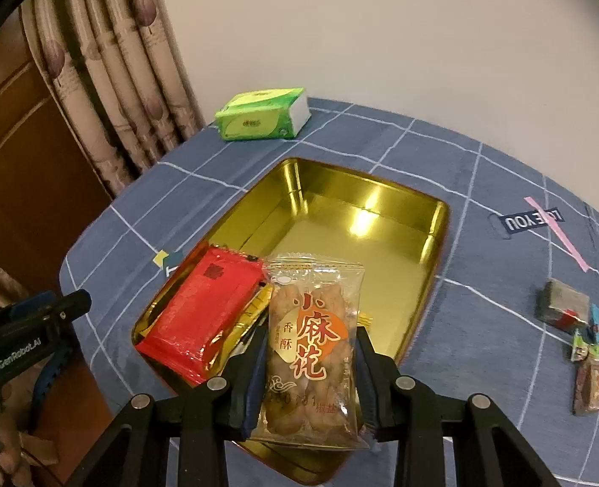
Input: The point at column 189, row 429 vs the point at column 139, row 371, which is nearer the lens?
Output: point at column 189, row 429
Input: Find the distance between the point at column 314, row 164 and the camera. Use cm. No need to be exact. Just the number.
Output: 26
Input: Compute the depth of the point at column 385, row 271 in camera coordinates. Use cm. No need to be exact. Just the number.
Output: 22
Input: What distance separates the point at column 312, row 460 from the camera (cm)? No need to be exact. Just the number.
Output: 13
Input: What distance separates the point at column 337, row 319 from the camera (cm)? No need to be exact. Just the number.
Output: 11
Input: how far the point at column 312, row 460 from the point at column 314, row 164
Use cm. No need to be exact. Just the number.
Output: 26
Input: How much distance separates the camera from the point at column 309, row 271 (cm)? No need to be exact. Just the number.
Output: 12
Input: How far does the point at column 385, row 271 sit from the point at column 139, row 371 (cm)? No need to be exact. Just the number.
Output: 25
